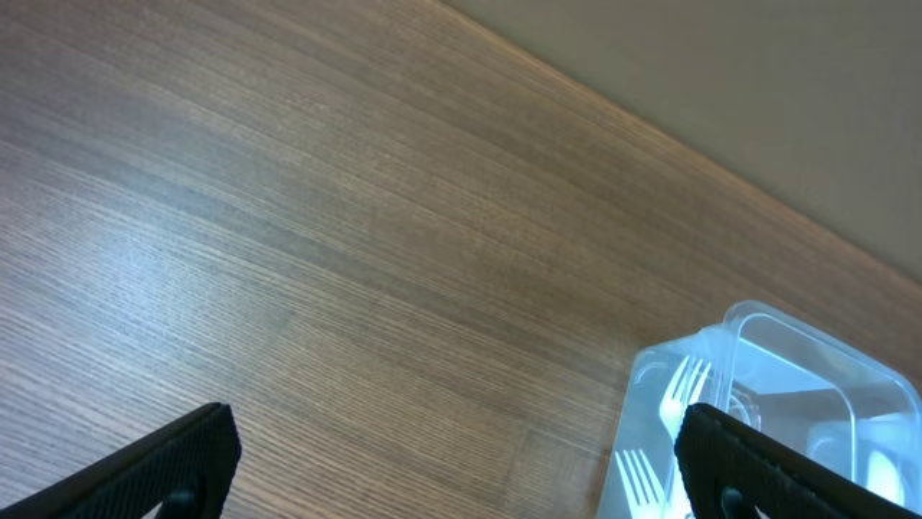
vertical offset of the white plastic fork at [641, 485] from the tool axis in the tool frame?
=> down: 7.7 inches
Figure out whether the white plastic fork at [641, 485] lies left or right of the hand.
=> right
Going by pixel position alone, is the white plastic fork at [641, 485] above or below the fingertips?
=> below
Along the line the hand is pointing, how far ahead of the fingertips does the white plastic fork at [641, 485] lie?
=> approx. 5.5 inches
